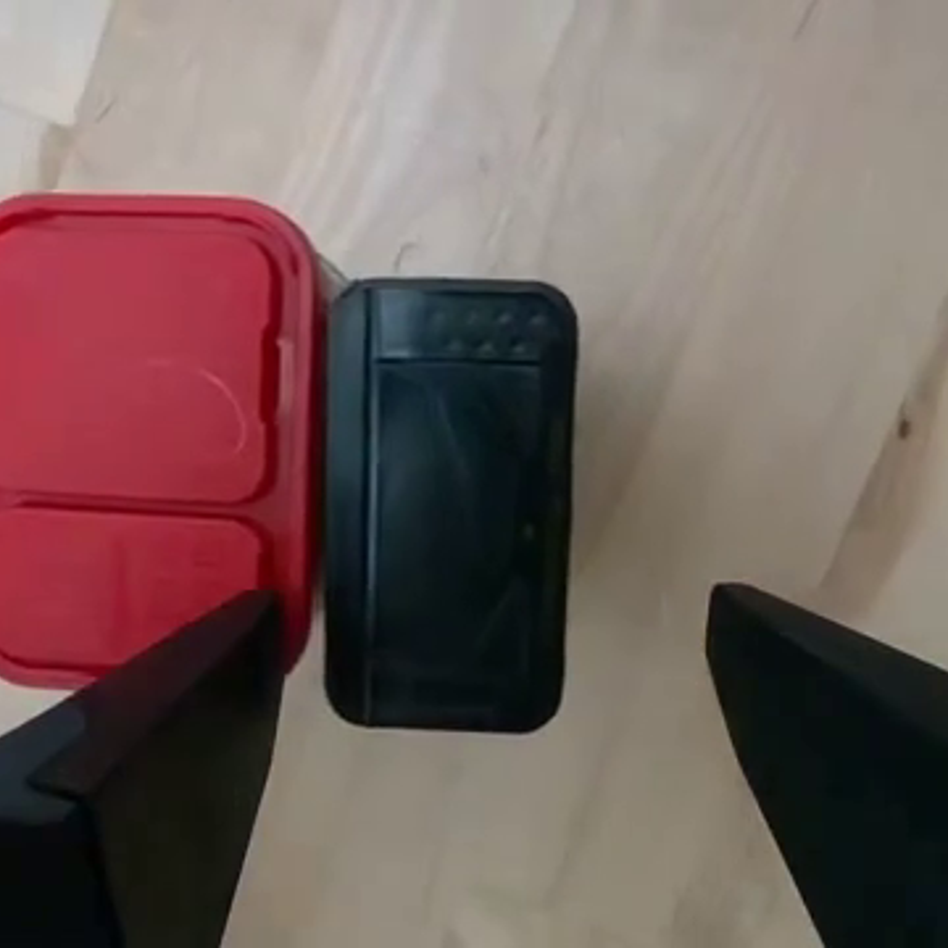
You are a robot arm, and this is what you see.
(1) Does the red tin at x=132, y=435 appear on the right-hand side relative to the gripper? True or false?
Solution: false
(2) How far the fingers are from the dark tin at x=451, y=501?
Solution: Looks like 0.7 inches.
